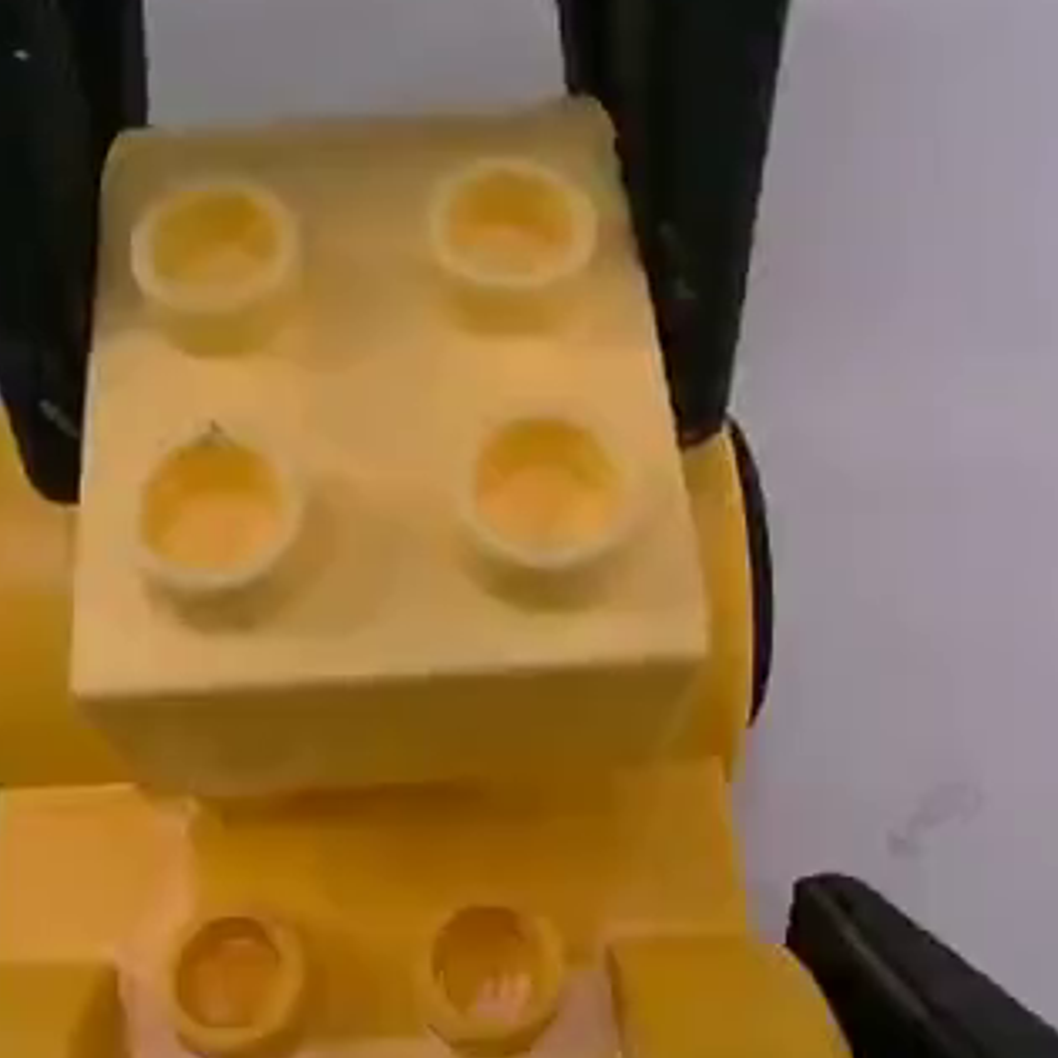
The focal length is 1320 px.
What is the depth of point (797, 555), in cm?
12.3
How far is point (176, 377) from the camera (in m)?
0.07
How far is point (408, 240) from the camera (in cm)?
7.8
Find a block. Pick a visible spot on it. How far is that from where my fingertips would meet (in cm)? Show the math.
Where the fingertips would meet: pixel (382, 958), depth ≈ 9.5 cm
Block: pixel (387, 545), depth ≈ 6.8 cm
Forward = object depth − fingertip depth = 6.8 − 9.5 = -2.7 cm
Right of the fingertips ≈ 0.0 cm
Down from the fingertips ≈ -3.1 cm
Total distance = √(forward² + right² + down²) = √((-2.7)² + 0.0² + (-3.1)²) = 4.1 cm
